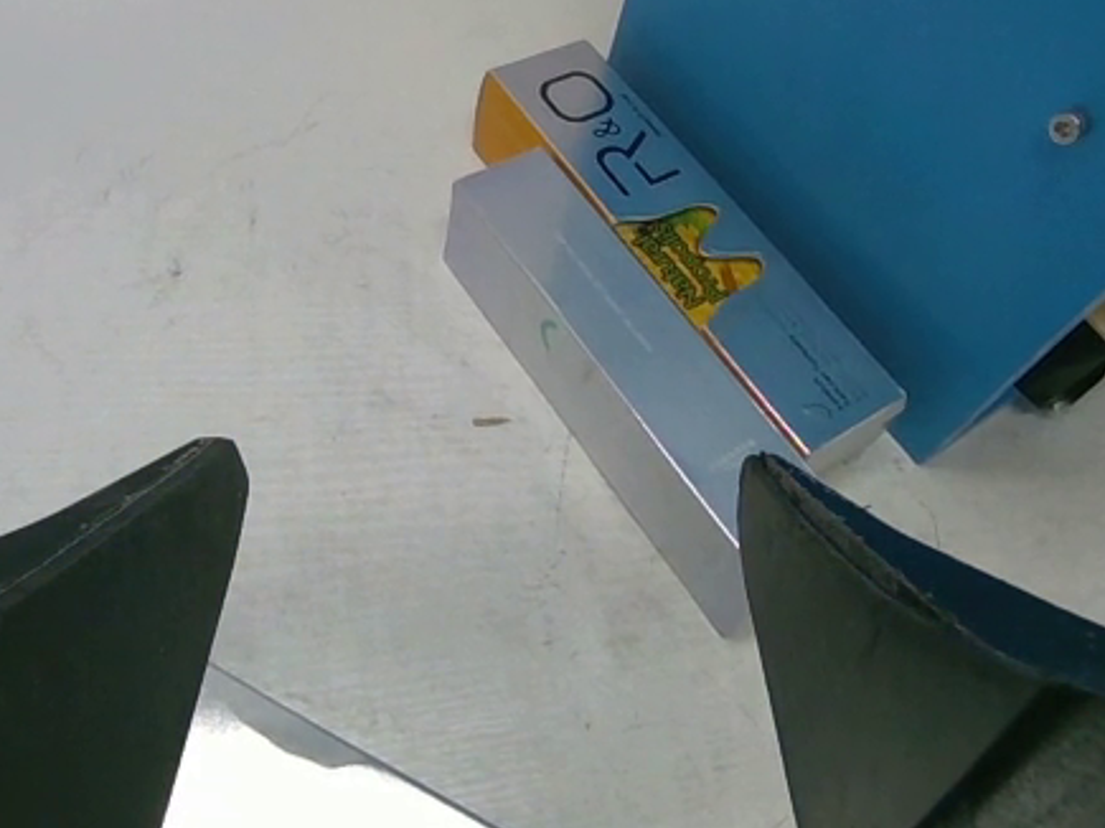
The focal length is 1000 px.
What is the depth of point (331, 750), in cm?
23.7
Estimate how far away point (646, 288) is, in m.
0.33
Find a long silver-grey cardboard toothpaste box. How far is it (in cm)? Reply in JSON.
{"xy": [623, 369], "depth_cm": 30.7}
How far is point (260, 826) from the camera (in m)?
0.23
